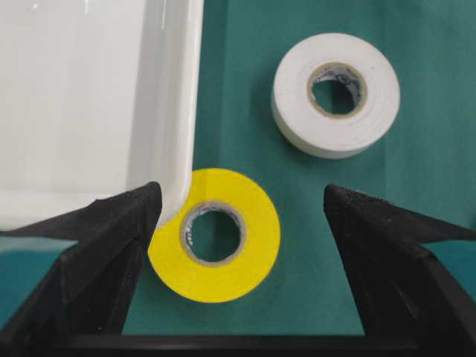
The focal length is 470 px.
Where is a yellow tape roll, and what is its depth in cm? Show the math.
Location: (219, 189)
Edge pixels: (183, 296), (255, 184)
Span in pixels = √((255 - 183)² + (296 - 184)²) = 133 px
Real span ≈ 7.3 cm
Depth = focal length × real span / span in pixels = 470 × 7.3 / 133 = 25.8 cm
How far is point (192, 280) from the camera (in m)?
0.252
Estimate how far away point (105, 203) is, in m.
0.136
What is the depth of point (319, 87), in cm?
30.4
